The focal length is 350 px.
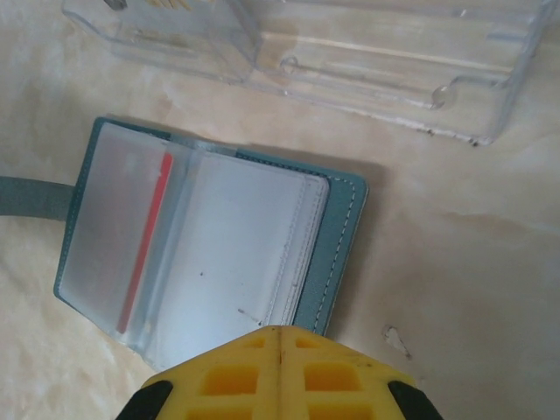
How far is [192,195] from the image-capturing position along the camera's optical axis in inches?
5.68

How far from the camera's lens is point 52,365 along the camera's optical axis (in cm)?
19.4

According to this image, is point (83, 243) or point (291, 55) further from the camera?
point (83, 243)

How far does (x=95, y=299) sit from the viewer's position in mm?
168

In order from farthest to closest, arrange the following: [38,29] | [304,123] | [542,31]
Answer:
[38,29], [304,123], [542,31]

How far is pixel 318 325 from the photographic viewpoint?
0.115 metres

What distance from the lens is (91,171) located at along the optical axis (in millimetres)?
180

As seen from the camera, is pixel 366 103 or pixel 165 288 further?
pixel 165 288

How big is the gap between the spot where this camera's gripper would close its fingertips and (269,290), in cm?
3.2

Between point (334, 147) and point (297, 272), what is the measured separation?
4.8 cm

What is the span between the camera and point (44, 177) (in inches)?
8.44

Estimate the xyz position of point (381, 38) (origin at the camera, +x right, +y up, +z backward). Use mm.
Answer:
(37, 64, -124)

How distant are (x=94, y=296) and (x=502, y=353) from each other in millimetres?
171

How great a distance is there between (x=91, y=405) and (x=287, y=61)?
0.194 m

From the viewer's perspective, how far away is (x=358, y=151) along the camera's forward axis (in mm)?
125

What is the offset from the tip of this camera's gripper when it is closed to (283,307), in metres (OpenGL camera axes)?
(0.000, 0.002, -0.027)

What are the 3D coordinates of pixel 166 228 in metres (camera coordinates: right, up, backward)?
(-0.049, -0.007, -0.150)

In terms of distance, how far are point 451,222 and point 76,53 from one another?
231mm

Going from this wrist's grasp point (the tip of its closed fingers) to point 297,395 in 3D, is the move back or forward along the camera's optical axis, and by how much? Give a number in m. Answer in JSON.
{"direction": "back", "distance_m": 0.033}

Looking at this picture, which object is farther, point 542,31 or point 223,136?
point 223,136

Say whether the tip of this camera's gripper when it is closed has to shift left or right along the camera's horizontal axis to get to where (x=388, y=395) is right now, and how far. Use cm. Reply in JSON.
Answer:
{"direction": "right", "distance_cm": 1.8}

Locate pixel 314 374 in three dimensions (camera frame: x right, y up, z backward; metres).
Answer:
(0.007, -0.034, -0.072)

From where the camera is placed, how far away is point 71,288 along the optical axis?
0.589 ft

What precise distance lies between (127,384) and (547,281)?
178 millimetres

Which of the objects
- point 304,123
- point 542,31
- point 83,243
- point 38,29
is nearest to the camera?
point 542,31

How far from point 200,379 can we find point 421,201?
8.6cm

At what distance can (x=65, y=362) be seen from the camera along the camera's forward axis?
0.189 m
